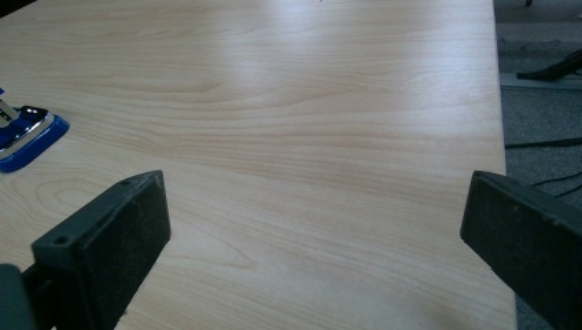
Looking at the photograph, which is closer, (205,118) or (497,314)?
(497,314)

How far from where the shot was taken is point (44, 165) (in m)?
0.221

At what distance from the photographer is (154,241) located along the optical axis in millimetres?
85

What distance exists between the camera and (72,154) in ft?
0.734

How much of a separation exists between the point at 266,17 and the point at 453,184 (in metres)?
0.271

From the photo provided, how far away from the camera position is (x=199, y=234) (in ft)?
0.504

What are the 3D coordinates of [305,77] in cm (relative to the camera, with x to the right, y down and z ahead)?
(1.2, -6.7, 23.1)

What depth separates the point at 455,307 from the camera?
0.109m

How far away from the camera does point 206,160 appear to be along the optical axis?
0.625 feet

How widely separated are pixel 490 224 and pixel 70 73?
1.328 ft

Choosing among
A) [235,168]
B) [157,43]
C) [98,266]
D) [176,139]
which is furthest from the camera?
[157,43]

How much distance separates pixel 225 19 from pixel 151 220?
0.320 meters

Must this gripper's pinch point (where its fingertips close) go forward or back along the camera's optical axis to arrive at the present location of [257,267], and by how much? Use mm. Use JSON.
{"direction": "forward", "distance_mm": 23}

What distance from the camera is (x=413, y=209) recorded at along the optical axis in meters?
0.139

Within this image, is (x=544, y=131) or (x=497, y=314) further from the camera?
(x=544, y=131)

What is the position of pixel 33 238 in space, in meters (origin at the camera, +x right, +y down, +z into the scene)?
(-0.150, 0.043, 0.173)

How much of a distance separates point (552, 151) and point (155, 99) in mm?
1197

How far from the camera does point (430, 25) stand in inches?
9.69

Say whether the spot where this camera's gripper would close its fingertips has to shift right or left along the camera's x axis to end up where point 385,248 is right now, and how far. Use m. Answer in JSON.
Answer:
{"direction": "right", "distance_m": 0.032}

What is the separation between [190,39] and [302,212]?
0.266 meters

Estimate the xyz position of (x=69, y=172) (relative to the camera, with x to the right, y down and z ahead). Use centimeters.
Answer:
(-15.7, 0.6, 21.0)

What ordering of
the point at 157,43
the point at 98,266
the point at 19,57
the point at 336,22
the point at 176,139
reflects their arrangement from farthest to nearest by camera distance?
1. the point at 19,57
2. the point at 157,43
3. the point at 336,22
4. the point at 176,139
5. the point at 98,266

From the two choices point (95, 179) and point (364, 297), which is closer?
point (364, 297)

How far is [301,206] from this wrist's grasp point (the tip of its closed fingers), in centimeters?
4.3

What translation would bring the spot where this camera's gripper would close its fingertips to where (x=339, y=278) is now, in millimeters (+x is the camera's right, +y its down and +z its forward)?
(12, 41, 12)

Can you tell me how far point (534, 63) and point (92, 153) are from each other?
1.618 metres

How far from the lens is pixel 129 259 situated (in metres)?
0.072
